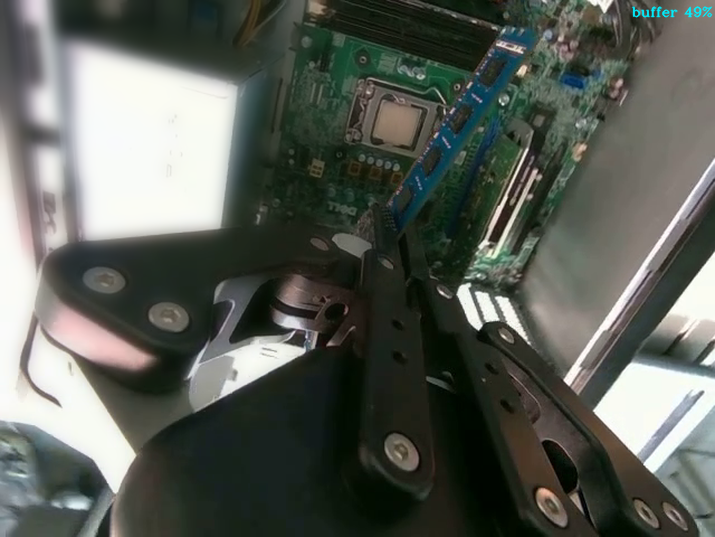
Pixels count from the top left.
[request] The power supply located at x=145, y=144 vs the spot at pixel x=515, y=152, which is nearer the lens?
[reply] the power supply located at x=145, y=144
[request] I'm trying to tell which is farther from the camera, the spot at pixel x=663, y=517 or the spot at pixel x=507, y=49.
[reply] the spot at pixel x=507, y=49
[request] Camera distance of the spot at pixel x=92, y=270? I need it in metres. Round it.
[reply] ~0.08 metres
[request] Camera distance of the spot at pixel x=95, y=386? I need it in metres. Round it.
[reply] ~0.07 metres
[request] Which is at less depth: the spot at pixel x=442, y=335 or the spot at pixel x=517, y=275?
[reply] the spot at pixel x=442, y=335
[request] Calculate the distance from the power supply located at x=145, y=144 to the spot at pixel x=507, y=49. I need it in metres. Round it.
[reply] ~0.17 metres
